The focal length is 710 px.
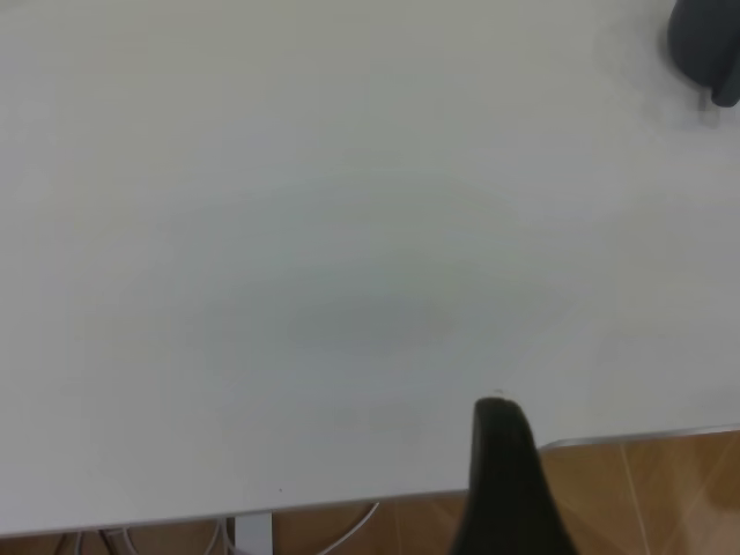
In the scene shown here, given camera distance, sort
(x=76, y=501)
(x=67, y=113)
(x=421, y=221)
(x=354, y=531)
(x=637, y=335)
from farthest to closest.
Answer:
(x=354, y=531) → (x=67, y=113) → (x=421, y=221) → (x=637, y=335) → (x=76, y=501)

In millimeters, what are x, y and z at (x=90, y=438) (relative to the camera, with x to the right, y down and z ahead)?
(-190, 102, 474)

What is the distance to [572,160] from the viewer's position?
1.839 ft

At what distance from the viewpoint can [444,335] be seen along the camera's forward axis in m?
0.50

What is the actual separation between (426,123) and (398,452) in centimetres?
26.8

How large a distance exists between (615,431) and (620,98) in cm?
27.7

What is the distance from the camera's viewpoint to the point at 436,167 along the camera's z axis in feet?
1.83

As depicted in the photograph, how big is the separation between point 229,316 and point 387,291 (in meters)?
0.12

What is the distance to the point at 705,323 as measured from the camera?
0.50 m

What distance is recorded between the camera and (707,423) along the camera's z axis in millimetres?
473

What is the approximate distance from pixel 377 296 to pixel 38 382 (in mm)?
240

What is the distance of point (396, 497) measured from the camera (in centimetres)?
45.9

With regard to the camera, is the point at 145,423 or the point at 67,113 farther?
the point at 67,113

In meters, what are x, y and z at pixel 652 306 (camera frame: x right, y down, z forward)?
(0.196, 0.015, 0.508)

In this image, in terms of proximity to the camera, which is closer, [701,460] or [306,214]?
[306,214]

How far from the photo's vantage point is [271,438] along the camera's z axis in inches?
18.57

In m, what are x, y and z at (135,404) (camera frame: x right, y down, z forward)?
(-0.164, 0.080, 0.483)

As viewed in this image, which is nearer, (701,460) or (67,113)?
(67,113)

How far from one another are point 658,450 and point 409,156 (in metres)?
1.01

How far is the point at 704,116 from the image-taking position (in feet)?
1.89

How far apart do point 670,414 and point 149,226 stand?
39.5 cm

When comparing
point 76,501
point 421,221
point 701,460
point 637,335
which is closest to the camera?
point 76,501

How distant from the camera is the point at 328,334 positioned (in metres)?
0.50
